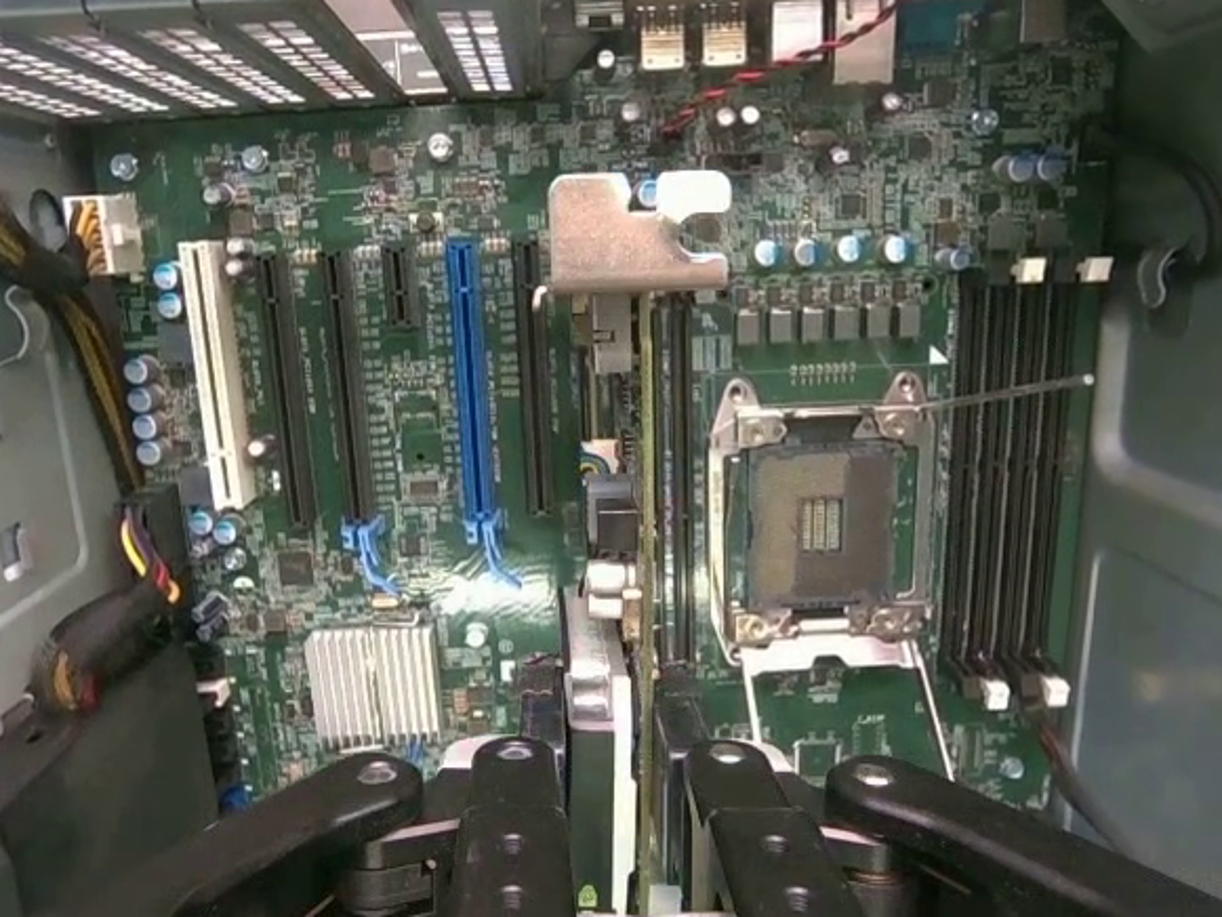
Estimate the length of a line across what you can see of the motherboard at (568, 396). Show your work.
Real size ≈ 31.5 cm
Endpoints: (137, 389), (1086, 405)
Apparent size = √((1086 − 137)² + (405 − 389)²) = 949 px
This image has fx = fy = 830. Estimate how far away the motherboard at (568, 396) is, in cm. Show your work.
Depth = focal length × real size ÷ apparent size = 830 × 31.5 ÷ 949 = 27.6 cm
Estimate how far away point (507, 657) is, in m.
0.297
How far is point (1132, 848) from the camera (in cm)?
26.8
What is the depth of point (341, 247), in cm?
26.6
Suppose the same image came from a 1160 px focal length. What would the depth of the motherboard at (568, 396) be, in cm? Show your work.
Depth = focal length × real size ÷ apparent size = 1160 × 31.5 ÷ 949 = 38.5 cm
